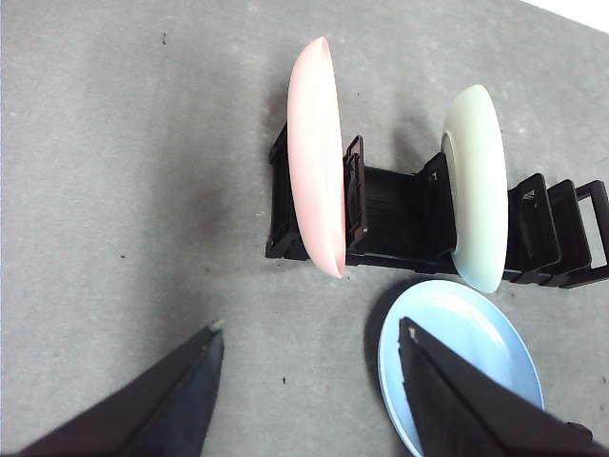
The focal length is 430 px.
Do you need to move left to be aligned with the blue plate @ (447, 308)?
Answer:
No
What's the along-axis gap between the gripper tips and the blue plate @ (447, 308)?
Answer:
30.4 centimeters
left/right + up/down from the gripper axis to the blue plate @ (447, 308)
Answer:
Right: 14.6 centimeters, then down: 17.4 centimeters
